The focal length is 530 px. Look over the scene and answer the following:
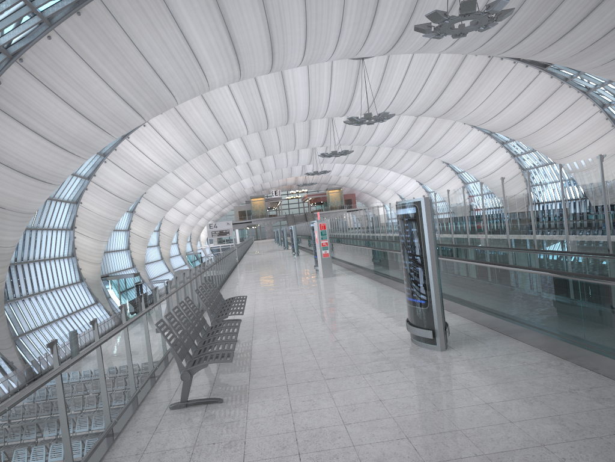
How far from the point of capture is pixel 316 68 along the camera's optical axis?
1645 inches

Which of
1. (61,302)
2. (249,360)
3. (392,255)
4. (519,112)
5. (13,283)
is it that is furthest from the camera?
(519,112)

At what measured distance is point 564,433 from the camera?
3831mm

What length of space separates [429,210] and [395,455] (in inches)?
132

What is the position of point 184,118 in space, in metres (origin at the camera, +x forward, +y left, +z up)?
(42.48, 9.80, 8.93)

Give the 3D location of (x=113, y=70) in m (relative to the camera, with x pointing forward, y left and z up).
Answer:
(25.35, 9.25, 7.65)

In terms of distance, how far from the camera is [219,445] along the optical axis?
4321 mm

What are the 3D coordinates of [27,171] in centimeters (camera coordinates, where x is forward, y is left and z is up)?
(2711, 1426, 304)

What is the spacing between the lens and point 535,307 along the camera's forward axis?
6.29 metres

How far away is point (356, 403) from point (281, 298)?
327 inches

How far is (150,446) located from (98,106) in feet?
83.6

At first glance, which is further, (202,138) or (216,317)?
(202,138)

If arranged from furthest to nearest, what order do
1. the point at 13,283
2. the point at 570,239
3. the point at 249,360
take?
the point at 13,283 > the point at 570,239 > the point at 249,360

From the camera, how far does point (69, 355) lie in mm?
4190

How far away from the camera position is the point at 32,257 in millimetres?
36597

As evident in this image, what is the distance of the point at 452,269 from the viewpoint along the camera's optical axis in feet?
29.3

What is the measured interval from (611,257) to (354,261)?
1203 centimetres

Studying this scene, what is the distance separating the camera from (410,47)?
32755 mm

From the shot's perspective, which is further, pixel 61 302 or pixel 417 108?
pixel 417 108

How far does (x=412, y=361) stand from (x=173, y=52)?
2373cm

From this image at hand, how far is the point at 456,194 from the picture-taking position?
12.4 metres

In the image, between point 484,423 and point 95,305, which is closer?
point 484,423

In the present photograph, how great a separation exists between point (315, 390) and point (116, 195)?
141ft
